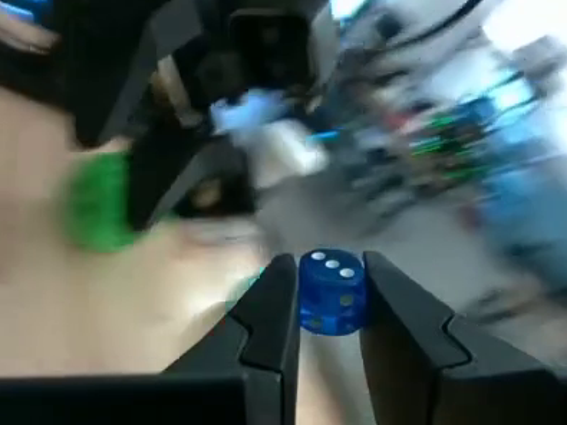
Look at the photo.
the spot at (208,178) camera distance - 24 cm
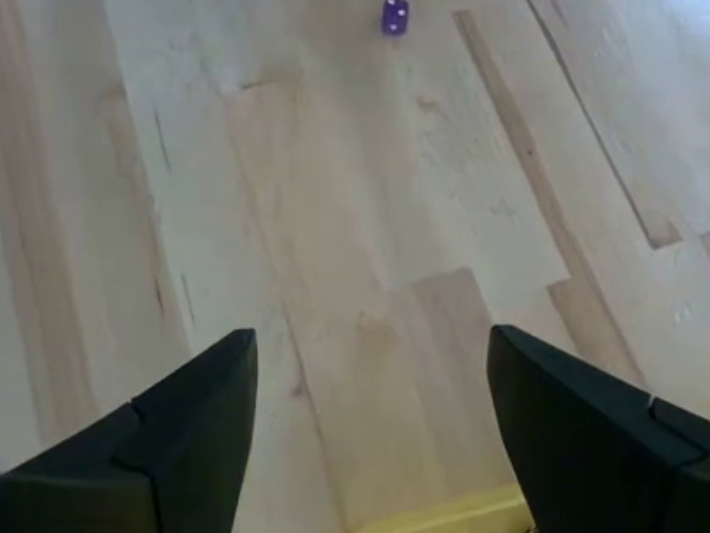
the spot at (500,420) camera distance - 11 cm
